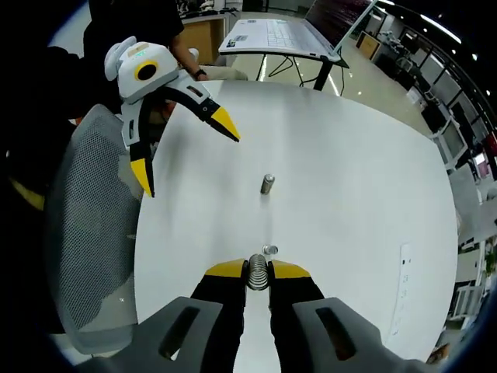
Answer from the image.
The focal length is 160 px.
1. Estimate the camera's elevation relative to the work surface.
Around 266mm.
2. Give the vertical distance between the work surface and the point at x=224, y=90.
Around 0mm.
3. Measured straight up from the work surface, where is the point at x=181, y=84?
Around 151mm.
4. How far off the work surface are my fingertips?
Around 128mm.
